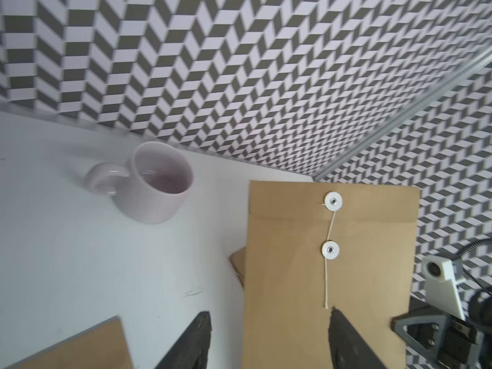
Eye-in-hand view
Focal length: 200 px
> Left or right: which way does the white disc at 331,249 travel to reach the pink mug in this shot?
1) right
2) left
2
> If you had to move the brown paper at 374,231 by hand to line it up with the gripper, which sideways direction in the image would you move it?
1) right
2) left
2
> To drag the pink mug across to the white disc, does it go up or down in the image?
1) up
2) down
2
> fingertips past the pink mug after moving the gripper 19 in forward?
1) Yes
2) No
1
